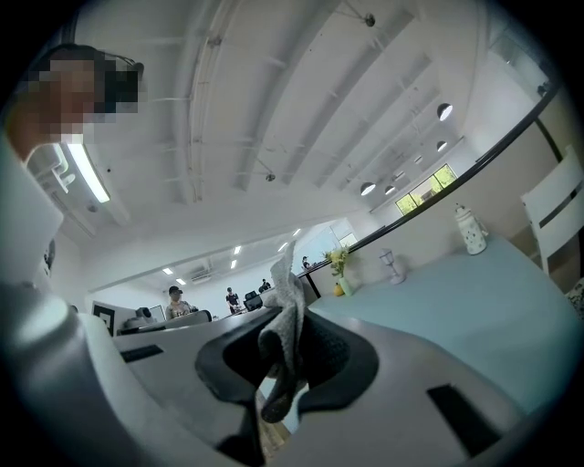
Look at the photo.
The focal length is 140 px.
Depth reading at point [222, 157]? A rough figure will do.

It's roughly 2.3 m from the lens.

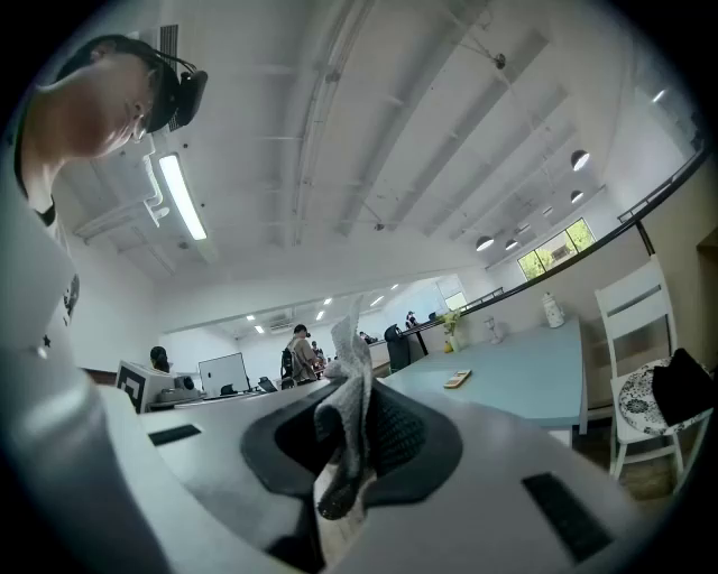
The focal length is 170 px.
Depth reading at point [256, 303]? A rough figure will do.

It's roughly 2.7 m from the lens.

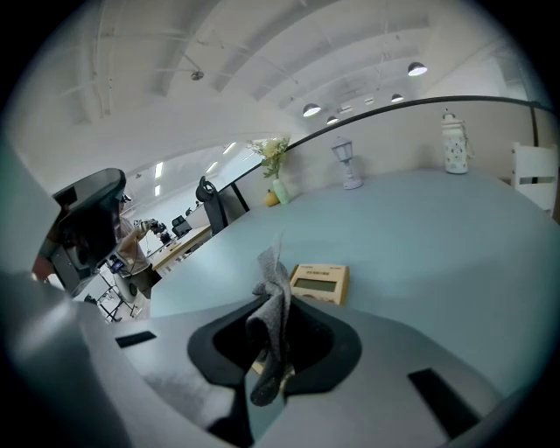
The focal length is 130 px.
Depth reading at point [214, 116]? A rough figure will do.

It's roughly 2.3 m from the lens.

